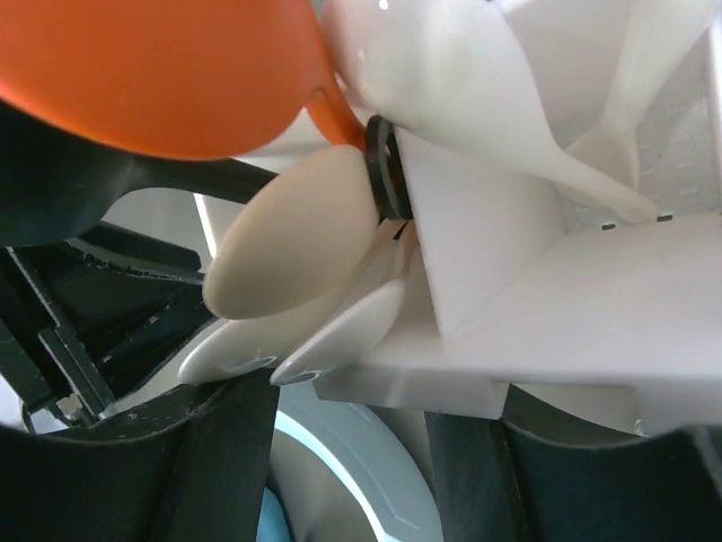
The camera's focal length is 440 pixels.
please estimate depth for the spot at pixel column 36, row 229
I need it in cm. roughly 6.6 cm
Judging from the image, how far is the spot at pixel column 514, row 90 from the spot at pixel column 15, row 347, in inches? roughly 7.2 in
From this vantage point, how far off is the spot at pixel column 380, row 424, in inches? roughly 9.0 in
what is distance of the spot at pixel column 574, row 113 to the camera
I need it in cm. roughly 13.4 cm
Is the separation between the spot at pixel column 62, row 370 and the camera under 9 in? yes
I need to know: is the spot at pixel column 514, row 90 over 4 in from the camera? no
